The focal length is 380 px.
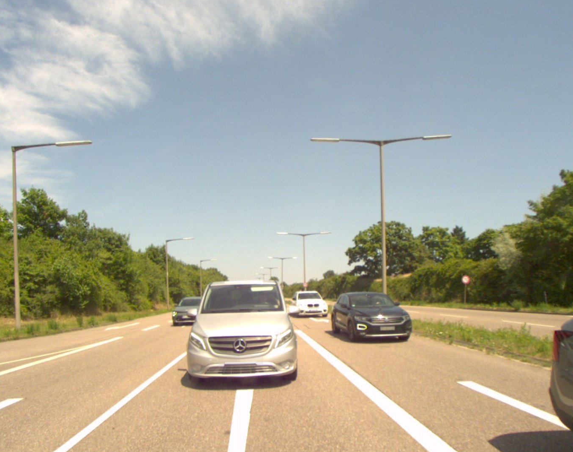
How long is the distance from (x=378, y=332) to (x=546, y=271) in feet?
74.7

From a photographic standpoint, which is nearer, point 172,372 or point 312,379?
point 312,379

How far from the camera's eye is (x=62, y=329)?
18446 mm

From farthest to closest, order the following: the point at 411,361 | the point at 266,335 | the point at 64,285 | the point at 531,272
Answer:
the point at 531,272 > the point at 64,285 > the point at 411,361 > the point at 266,335

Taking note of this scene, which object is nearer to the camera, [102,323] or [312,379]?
[312,379]

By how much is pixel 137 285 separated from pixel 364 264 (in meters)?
42.6

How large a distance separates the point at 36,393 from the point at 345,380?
5.70 meters

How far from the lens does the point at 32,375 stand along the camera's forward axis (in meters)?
7.99

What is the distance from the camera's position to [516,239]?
102 feet

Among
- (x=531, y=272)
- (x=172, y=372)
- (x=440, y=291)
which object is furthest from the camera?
(x=440, y=291)

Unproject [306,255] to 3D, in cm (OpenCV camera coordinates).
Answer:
(230, 394, 4806)

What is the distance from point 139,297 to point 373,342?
31.0 meters

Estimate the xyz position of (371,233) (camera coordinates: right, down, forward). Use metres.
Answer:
(13.68, 1.68, 65.04)

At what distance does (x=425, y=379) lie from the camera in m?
6.90

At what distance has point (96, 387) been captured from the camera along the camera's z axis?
6666 mm

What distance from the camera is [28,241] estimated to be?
29.1 metres

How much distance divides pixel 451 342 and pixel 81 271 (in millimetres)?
24815

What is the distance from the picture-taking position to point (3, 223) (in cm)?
2885

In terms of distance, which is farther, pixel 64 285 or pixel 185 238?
pixel 185 238

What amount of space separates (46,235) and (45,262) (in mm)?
5780

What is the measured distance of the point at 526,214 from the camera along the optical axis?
30.4 m

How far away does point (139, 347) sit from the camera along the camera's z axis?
12.5 meters

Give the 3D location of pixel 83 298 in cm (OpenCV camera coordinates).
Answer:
(-1490, 523, 2667)
